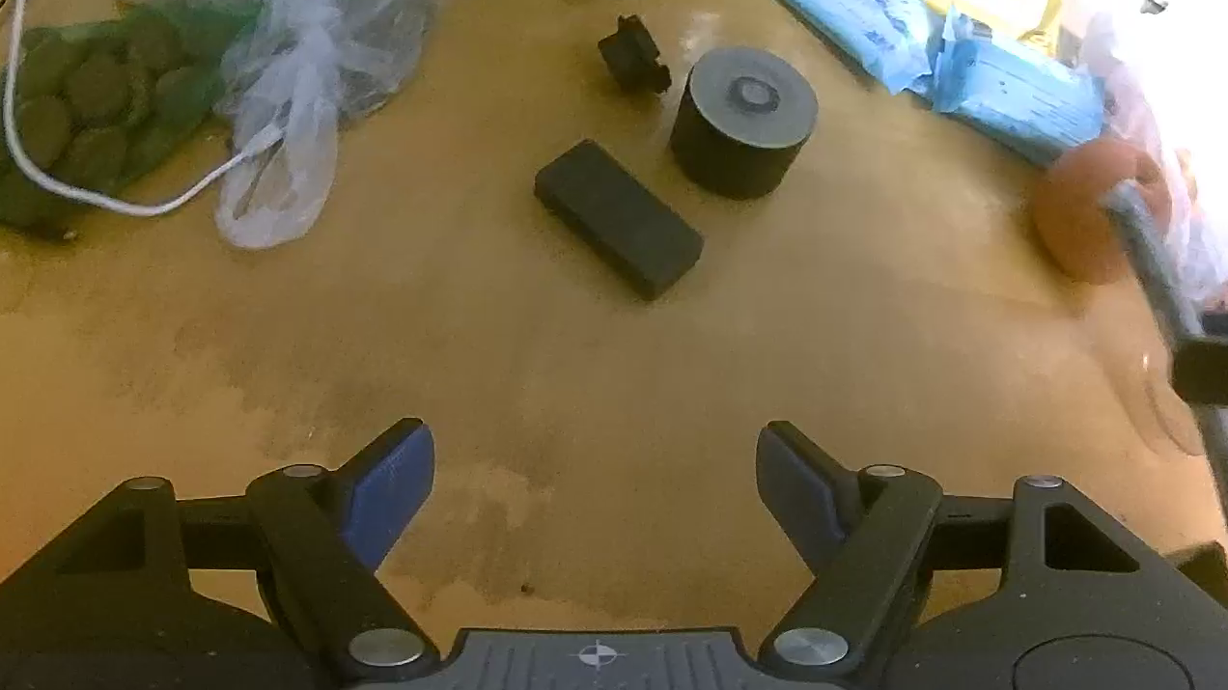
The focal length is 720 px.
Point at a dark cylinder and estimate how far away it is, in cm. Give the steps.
Position in the image: (743, 122)
Endpoints: (679, 102), (805, 144)
Span in the image = √((805 - 679)² + (144 - 102)²) = 133 px
Physical span ≈ 5.5 cm
Depth = focal length · physical span / span in the image = 720 · 5.5 / 133 = 29.8 cm
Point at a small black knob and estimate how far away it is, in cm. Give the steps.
Position in the image: (634, 54)
Endpoints: (617, 27), (650, 94)
Span in the image = √((650 - 617)² + (94 - 27)²) = 75 px
Physical span ≈ 3.4 cm
Depth = focal length · physical span / span in the image = 720 · 3.4 / 75 = 32.6 cm
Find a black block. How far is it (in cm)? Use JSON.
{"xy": [618, 218], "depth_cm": 27.4}
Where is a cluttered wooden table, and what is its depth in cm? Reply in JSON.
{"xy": [507, 322], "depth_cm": 26.6}
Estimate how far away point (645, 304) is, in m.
0.28
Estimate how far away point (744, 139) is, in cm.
28.0
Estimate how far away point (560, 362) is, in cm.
26.1
